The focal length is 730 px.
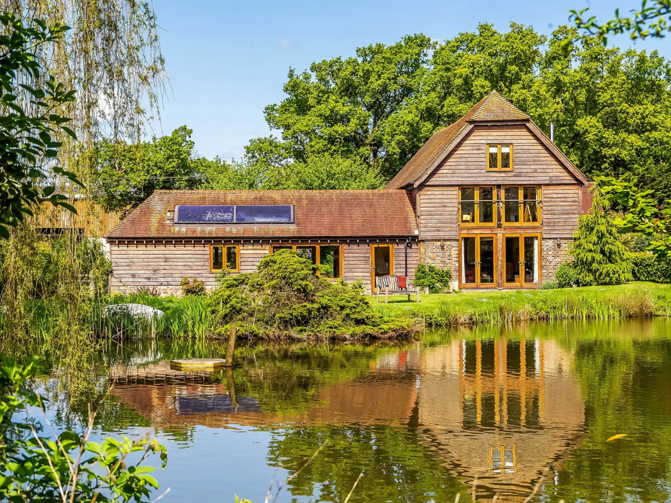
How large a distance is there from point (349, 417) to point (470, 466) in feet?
8.96

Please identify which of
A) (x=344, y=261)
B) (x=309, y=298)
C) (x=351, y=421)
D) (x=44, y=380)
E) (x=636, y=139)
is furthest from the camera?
(x=636, y=139)

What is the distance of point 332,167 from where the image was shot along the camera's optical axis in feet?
117

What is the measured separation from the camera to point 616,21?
12.8 feet

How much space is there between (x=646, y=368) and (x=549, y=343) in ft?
11.7

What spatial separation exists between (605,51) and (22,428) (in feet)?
141

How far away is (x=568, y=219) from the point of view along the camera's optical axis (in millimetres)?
29019

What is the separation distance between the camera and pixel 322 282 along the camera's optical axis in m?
20.1

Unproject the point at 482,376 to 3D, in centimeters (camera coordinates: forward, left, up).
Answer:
(1407, -282, -240)

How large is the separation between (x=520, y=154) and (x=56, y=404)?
2207cm

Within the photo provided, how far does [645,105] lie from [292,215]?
80.1 feet

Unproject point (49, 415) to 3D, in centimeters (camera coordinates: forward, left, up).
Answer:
(1050, 409, -234)

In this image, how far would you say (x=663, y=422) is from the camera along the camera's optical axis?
1029cm

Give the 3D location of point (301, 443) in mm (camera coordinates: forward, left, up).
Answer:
(9589, 444, -2514)

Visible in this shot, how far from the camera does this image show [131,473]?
3.18m

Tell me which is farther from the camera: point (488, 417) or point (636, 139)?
point (636, 139)

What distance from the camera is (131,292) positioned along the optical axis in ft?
85.9

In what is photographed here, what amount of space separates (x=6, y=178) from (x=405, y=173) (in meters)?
30.9

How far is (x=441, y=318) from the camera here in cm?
2131

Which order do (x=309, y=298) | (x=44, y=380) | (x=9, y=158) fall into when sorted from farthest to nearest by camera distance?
(x=309, y=298), (x=44, y=380), (x=9, y=158)

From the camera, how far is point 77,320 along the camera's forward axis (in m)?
7.45

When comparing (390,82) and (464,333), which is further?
(390,82)

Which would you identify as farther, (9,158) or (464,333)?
(464,333)
